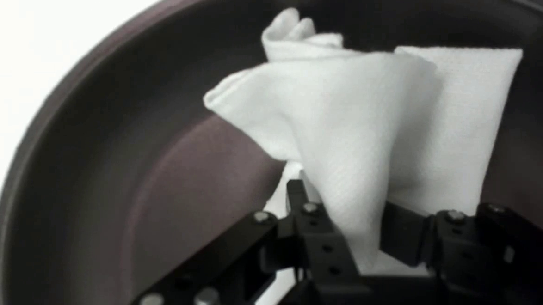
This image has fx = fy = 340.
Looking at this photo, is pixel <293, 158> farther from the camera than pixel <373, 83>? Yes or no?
yes
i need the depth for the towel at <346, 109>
approximately 5.0 inches
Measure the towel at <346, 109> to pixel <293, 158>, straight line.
approximately 1.7 inches
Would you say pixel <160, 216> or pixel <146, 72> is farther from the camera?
pixel <160, 216>
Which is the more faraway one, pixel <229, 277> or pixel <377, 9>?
pixel <377, 9>
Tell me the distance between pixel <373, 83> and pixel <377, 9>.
approximately 1.6 inches
